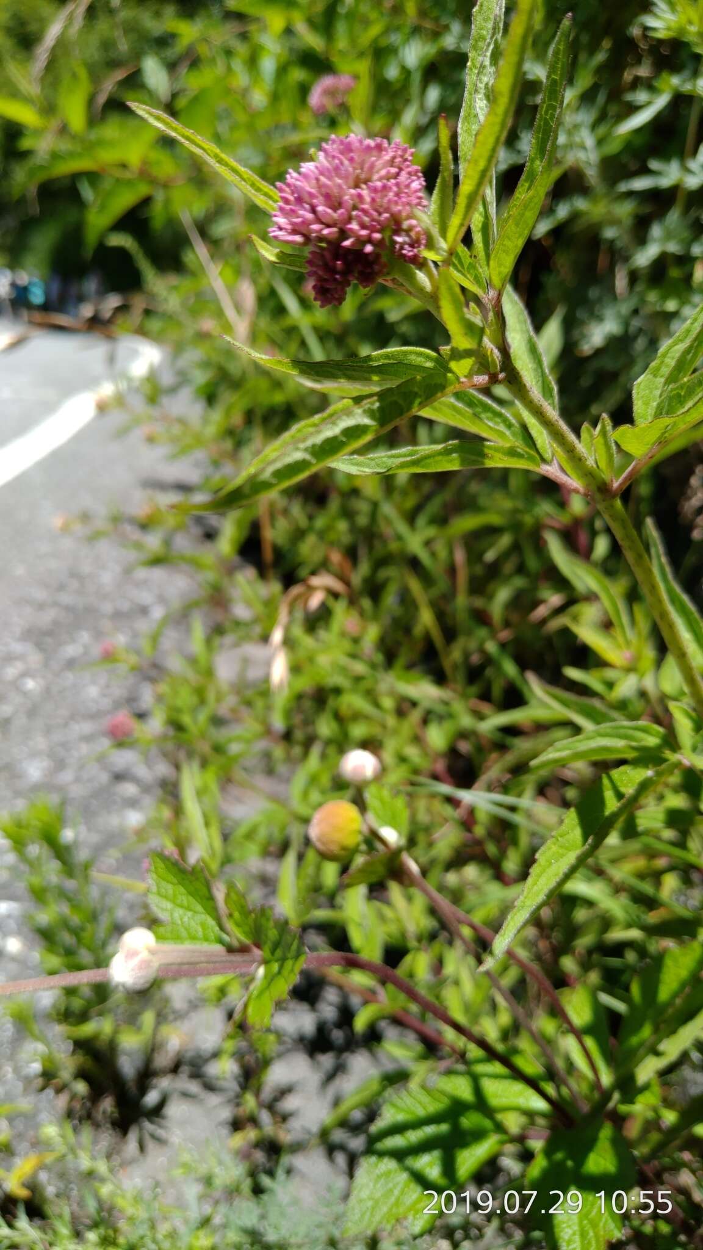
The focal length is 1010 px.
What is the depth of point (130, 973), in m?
0.27
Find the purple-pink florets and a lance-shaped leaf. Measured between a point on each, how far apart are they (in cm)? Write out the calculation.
Purple-pink florets: pixel (352, 213), depth: about 22.2 cm
Lance-shaped leaf: pixel (534, 163), depth: about 22.2 cm
Difference across the image: about 4.1 cm
Depth difference = 22.2 - 22.2 = 0.0 cm
Total distance = sqrt(difference across the image^2 + depth difference^2) = sqrt(4.1^2 + 0.0^2) = 4.1 cm
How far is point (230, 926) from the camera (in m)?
0.28
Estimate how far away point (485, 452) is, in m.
0.24
